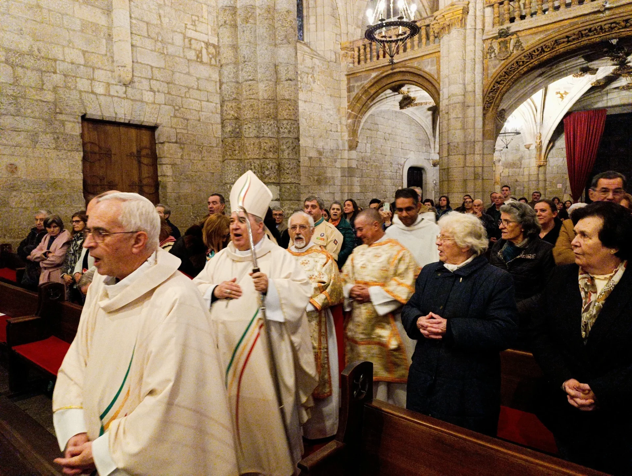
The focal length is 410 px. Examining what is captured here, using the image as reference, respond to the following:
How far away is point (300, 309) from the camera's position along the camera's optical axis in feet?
7.68

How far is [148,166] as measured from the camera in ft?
27.0

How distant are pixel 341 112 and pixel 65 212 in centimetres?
804

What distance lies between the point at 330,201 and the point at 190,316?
10.8 metres

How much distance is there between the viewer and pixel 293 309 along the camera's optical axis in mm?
2301

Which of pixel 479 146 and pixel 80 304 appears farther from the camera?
pixel 479 146

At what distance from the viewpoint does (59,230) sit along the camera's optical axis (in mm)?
5172

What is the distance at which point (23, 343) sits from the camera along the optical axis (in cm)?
370

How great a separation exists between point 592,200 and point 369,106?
31.4ft

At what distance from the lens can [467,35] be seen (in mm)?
9328

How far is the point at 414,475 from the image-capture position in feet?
5.40

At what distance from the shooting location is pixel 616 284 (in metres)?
1.74

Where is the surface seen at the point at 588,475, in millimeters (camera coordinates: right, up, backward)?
(842, -736, -1284)

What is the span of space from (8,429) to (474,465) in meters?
2.44

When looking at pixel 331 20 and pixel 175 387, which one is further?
pixel 331 20

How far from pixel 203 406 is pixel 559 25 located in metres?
10.2

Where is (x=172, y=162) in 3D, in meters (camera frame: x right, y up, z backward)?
(-2.92, 1.55, -8.47)

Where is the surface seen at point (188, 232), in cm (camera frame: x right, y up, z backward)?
(-113, 5, -367)

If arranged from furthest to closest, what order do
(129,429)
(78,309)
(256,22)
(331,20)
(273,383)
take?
(331,20) → (256,22) → (78,309) → (273,383) → (129,429)

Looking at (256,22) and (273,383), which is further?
(256,22)

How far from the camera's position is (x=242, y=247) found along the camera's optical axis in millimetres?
2475

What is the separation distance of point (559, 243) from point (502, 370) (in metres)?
1.25

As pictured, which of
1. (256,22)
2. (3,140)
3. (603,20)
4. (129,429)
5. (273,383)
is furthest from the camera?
(603,20)
